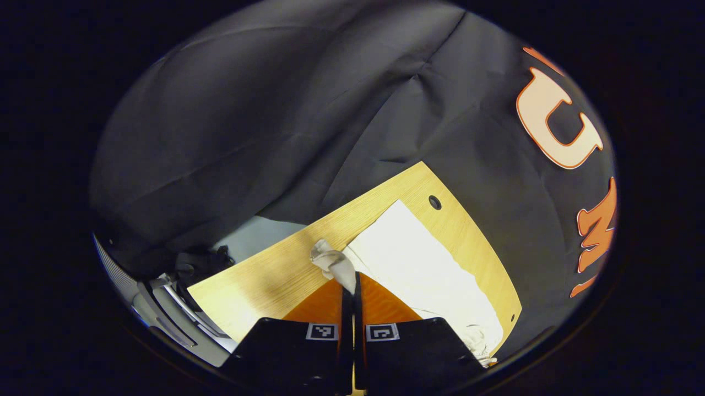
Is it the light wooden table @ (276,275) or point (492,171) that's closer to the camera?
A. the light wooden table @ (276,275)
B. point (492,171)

A. the light wooden table @ (276,275)

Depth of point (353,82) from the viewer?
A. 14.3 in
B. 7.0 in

A. 14.3 in

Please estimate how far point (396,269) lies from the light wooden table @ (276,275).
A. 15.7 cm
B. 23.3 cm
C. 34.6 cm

B. 23.3 cm

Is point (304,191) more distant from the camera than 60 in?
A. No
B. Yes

A. No

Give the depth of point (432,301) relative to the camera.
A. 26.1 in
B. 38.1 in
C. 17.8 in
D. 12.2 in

D. 12.2 in

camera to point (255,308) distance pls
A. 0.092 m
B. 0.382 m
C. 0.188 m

C. 0.188 m

